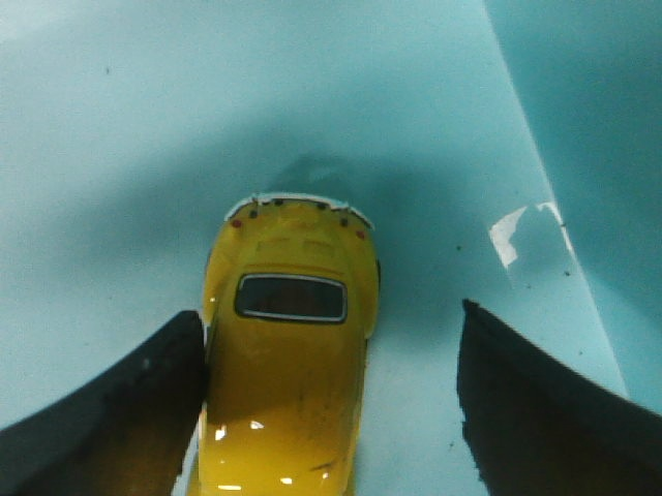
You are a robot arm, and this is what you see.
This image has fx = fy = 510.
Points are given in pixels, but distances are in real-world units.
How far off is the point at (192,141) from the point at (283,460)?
84 mm or so.

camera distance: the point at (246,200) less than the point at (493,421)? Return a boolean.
False

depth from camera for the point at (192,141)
139 mm.

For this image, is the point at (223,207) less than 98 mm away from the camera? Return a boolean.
False

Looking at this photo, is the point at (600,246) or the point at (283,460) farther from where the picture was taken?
The more distant is the point at (600,246).

